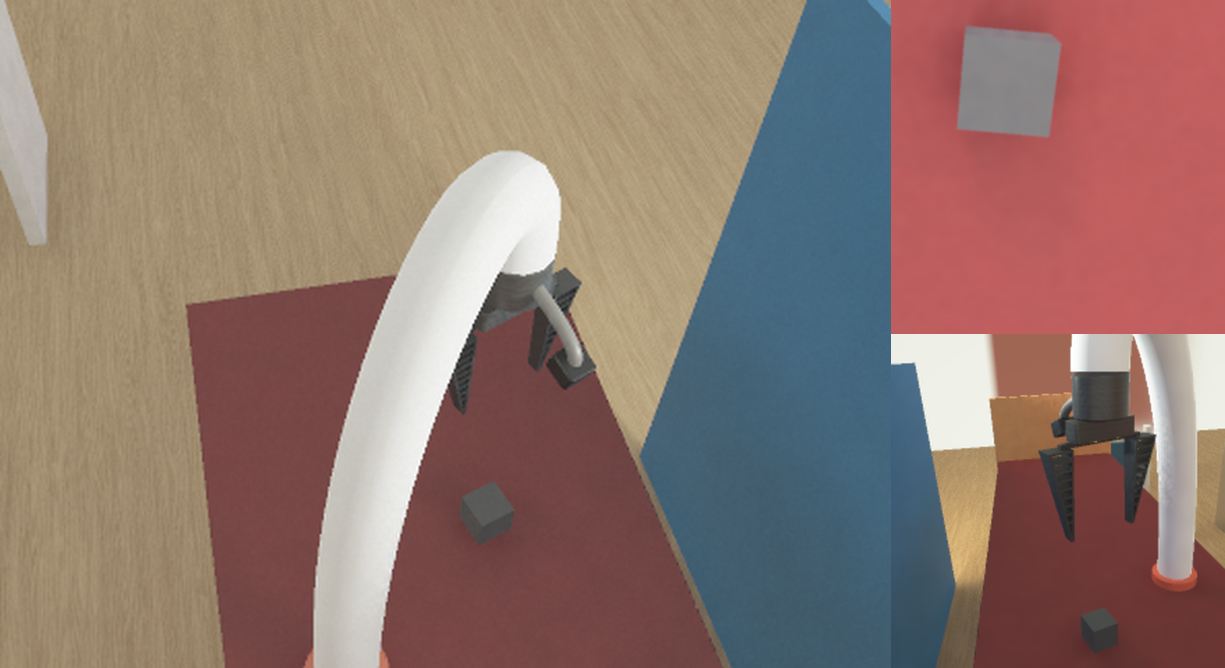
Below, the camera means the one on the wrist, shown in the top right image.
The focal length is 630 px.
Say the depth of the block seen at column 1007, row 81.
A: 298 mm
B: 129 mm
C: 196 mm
A
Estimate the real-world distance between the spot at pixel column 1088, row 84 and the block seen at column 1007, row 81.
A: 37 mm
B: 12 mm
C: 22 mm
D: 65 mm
D
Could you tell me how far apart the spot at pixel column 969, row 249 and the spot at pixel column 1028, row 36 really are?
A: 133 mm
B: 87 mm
A
